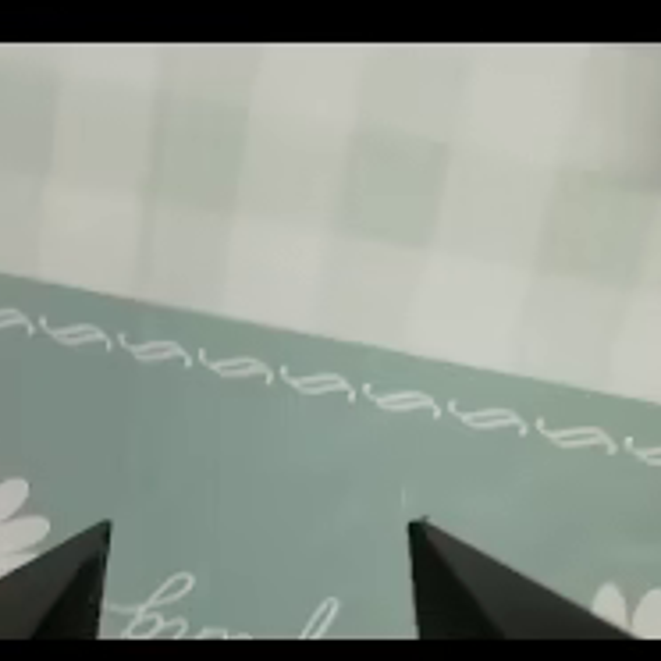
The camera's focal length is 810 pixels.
<question>Find the real distance, not the image one, between the spot at (534, 310) and the spot at (293, 300). Report lengths in centimeters.</question>
<answer>10</answer>
<question>In three-dimensional space, how far apart are the spot at (289, 453) and the spot at (392, 332)? Report lengths in centimeters.</question>
<answer>7</answer>
<question>how far away is the spot at (289, 453) from the camera in this shot
Report lengths in centimeters.</question>
<answer>34</answer>
<question>how far the spot at (509, 463) from the spot at (399, 620)
Report lengths in centimeters.</question>
<answer>8</answer>
<question>Is the spot at (509, 463) less than 10 centimetres from the camera? Write 1 for yes and 0 for no.</question>
<answer>0</answer>
<question>Tell me the distance from the viewpoint to the spot at (534, 310). Report lengths in centimeters.</question>
<answer>33</answer>
